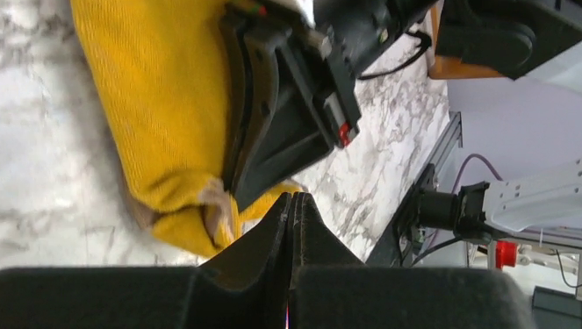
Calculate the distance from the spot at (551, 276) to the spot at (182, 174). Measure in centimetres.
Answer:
Approximately 302.7 cm
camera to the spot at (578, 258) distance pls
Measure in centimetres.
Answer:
Approximately 84.6 cm
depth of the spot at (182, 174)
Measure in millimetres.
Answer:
Approximately 221 mm
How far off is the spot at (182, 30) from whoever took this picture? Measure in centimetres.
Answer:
Approximately 21.8 cm
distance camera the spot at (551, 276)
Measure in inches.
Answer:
Approximately 98.5 in
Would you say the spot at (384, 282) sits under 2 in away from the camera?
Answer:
Yes
